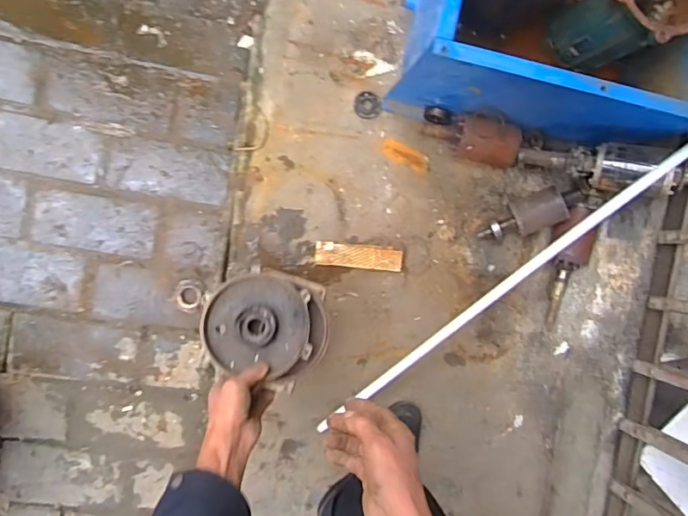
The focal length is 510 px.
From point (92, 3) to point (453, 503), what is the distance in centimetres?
118.4

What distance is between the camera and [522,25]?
89.0 centimetres

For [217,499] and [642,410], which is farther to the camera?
[642,410]

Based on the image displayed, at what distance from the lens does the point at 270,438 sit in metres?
0.94

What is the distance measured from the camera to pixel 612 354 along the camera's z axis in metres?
0.89

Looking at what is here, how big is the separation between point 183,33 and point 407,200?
0.55 m

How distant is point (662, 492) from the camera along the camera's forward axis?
2.567 feet

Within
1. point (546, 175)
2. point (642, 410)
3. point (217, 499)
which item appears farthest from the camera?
point (546, 175)

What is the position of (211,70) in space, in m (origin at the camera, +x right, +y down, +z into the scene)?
(-0.262, -0.372, 1.026)

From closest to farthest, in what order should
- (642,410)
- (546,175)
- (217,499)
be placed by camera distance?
(217,499) → (642,410) → (546,175)

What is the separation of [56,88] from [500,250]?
0.90 metres

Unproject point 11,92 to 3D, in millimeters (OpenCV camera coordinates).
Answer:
(-626, -312, 992)

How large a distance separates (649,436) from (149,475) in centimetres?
93.8

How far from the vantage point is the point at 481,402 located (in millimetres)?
995

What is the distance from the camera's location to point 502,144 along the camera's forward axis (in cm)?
87.0

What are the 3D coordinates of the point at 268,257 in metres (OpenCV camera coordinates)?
(-0.133, -0.001, 0.919)

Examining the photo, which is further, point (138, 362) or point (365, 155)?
point (138, 362)

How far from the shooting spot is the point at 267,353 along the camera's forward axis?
29.18 inches

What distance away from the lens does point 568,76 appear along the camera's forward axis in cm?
61.7

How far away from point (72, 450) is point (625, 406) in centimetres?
105.1

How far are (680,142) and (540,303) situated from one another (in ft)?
1.20

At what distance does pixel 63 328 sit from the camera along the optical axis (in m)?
1.04

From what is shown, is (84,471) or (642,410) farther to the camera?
(84,471)
